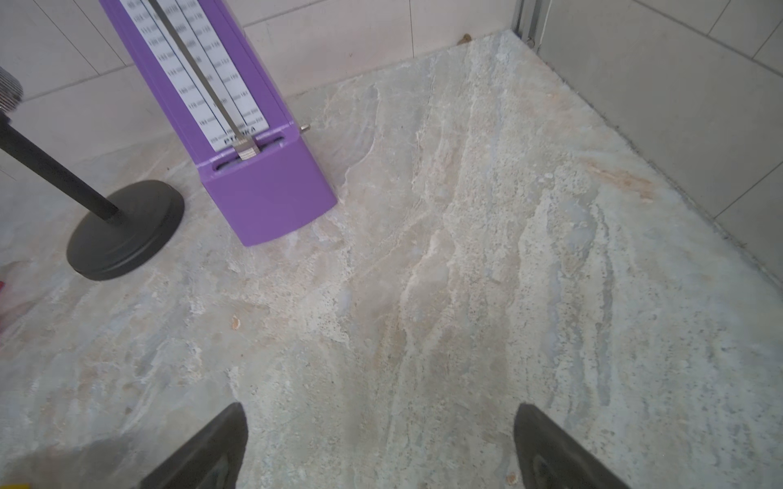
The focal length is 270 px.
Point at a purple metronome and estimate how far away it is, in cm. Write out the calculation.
Pixel: (205, 75)
Endpoints: (174, 128), (268, 75)
Size in the image = sqrt((268 - 174)^2 + (128 - 75)^2) = 108 px
Real size: about 7.5 cm
Depth = focal length * real size / size in the image = 270 * 7.5 / 108 = 18.8 cm
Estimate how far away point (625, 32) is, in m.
0.267
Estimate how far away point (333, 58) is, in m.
0.374
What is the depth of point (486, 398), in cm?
16.0
